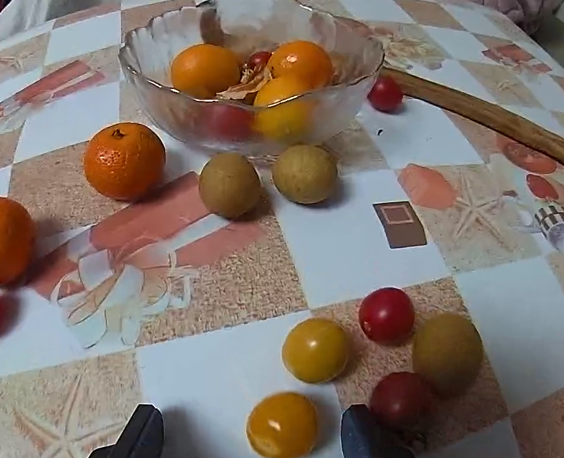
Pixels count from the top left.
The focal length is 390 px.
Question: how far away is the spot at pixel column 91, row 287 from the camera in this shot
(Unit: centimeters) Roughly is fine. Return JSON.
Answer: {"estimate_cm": 14}

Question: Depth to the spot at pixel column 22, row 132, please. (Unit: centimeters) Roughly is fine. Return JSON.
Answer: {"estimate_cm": 20}

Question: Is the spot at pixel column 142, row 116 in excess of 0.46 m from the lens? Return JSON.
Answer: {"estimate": false}

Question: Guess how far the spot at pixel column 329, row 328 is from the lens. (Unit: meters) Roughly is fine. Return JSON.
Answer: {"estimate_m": 0.12}

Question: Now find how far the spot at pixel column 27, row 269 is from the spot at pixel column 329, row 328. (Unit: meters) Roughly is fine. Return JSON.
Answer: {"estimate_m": 0.13}

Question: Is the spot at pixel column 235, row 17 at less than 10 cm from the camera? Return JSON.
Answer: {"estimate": false}

